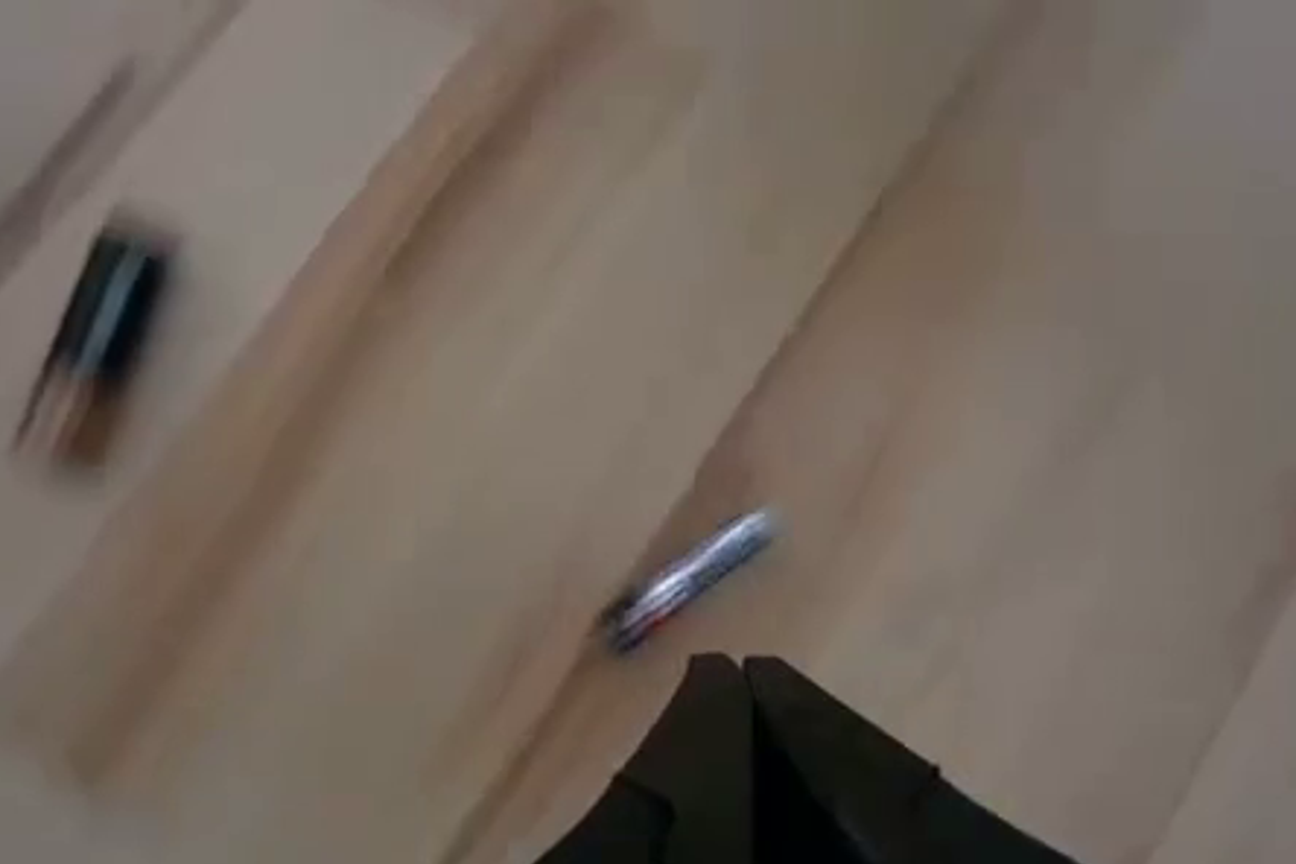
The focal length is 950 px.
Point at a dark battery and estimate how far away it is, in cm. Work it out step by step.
Position in the image: (91, 345)
Edges: (54, 459), (139, 233)
Size in pixels = sqrt((139 - 54)**2 + (459 - 233)**2) = 241 px
Actual size ~ 4.6 cm
Depth = focal length * actual size / size in pixels = 950 * 4.6 / 241 = 18.1 cm
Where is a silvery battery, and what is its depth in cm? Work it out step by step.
Position in the image: (693, 579)
Edges: (605, 639), (768, 515)
Size in pixels = sqrt((768 - 605)**2 + (639 - 515)**2) = 205 px
Actual size ~ 4.5 cm
Depth = focal length * actual size / size in pixels = 950 * 4.5 / 205 = 20.9 cm
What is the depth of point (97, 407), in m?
0.180
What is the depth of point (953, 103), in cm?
22.2
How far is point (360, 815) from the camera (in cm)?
19.1
